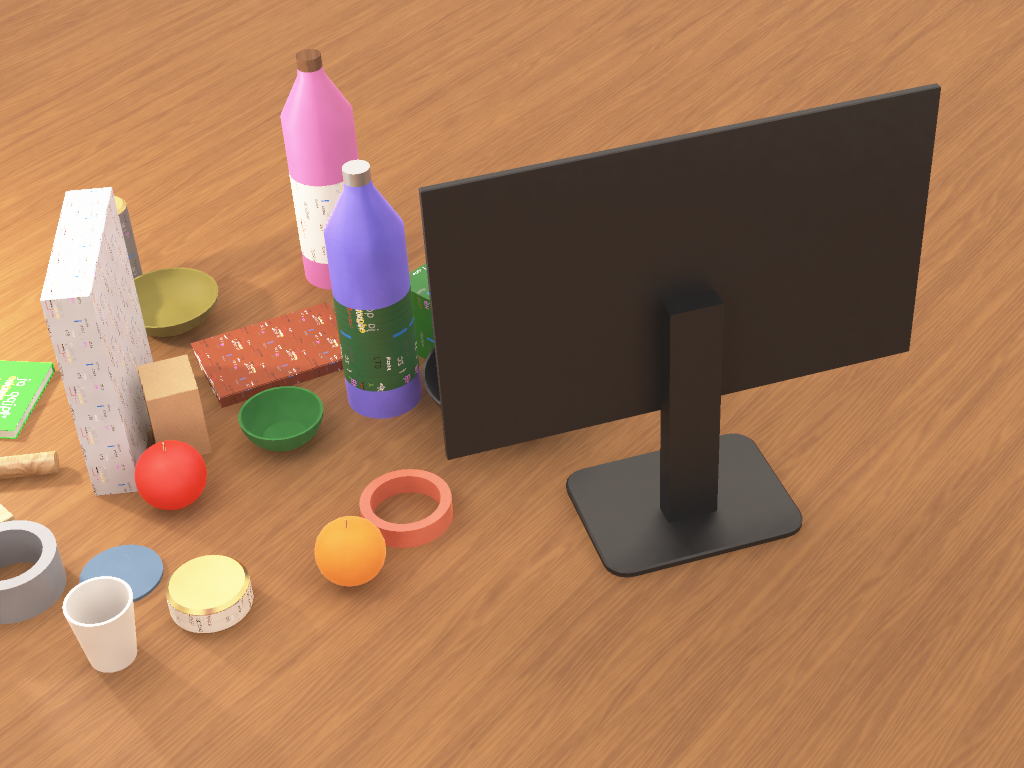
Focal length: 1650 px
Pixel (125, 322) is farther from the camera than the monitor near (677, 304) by 0.8 ft.
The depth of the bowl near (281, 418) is 6.3 ft.
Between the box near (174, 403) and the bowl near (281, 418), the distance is 0.5 ft.
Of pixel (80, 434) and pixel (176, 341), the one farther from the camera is pixel (176, 341).
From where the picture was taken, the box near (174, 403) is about 6.0 ft away.
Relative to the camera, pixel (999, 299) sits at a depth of 6.7 ft.
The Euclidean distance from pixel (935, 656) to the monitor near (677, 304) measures 1.4 ft.
